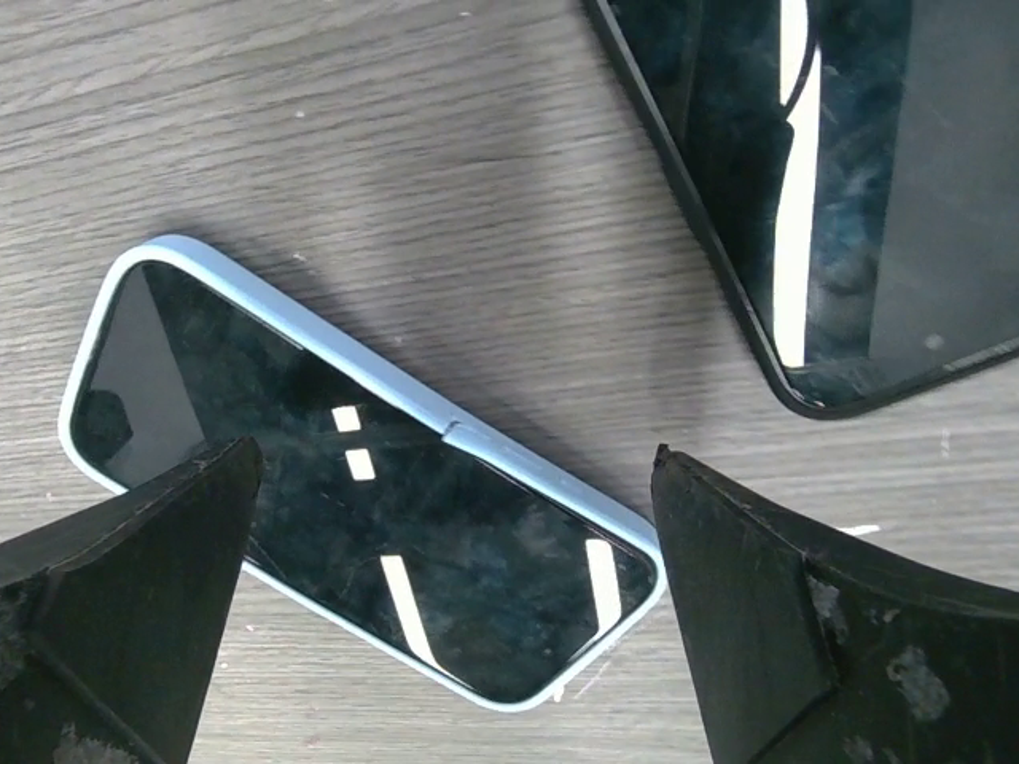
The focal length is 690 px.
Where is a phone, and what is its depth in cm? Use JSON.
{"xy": [429, 534], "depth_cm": 17.6}
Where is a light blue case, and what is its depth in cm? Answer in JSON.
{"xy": [175, 250], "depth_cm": 15.1}
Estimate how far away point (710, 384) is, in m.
0.16
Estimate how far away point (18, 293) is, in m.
0.17
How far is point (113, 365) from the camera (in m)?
0.17
